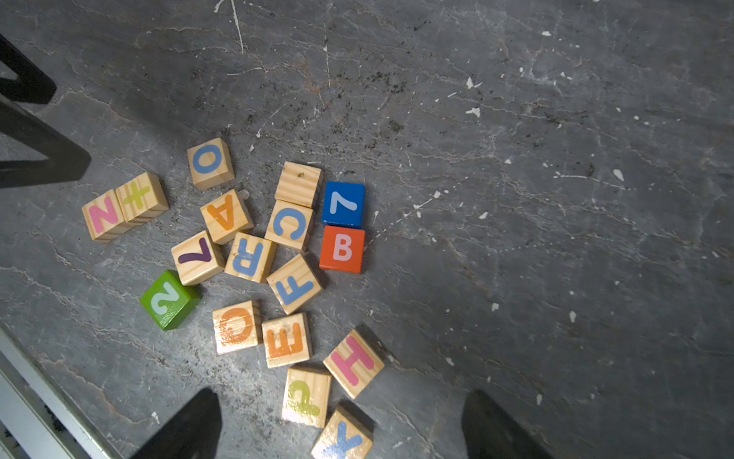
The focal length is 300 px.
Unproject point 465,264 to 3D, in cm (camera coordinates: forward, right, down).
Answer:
(22.7, 7.0, 2.4)

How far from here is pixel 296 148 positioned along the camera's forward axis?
250 millimetres

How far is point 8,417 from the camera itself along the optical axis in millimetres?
210

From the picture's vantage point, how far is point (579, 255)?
22.7 cm

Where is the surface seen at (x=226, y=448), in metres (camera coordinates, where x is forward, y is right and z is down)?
(0.205, -0.098, 0.142)

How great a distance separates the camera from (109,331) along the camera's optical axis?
223 mm

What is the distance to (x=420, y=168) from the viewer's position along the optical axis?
9.56 inches

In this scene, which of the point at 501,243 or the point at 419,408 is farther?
the point at 501,243

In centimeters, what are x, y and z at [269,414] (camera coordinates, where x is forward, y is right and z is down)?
(20.9, -6.9, 12.1)

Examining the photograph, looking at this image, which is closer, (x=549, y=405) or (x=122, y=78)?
(x=549, y=405)

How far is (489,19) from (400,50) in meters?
0.080

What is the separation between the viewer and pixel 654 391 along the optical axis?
208 mm

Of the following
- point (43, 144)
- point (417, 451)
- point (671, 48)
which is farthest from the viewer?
point (671, 48)

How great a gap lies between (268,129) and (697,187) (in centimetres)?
32.4

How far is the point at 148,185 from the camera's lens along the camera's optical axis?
0.231 metres

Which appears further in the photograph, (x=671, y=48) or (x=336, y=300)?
(x=671, y=48)

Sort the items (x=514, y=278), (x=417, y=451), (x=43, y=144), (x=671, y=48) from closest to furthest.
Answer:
(x=43, y=144), (x=417, y=451), (x=514, y=278), (x=671, y=48)

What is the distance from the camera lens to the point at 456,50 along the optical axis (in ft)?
0.864

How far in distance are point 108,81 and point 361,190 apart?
264 millimetres

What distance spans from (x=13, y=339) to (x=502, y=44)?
1.506ft

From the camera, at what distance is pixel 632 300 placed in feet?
0.722

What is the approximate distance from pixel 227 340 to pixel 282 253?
0.068m

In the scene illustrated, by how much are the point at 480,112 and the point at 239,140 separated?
0.200 m
